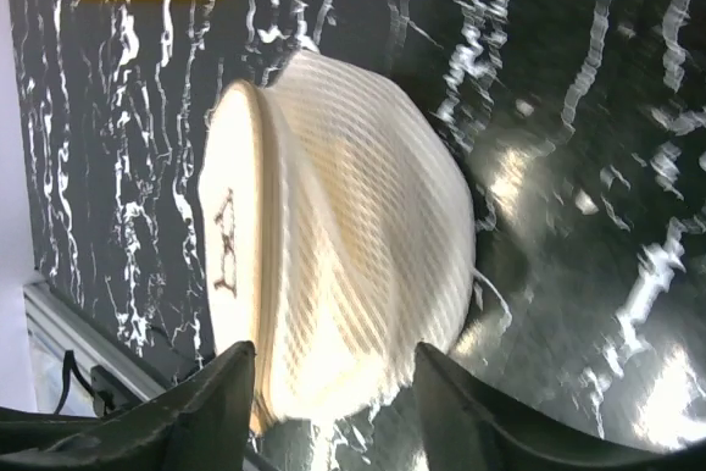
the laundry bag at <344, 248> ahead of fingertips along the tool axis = 53 millimeters
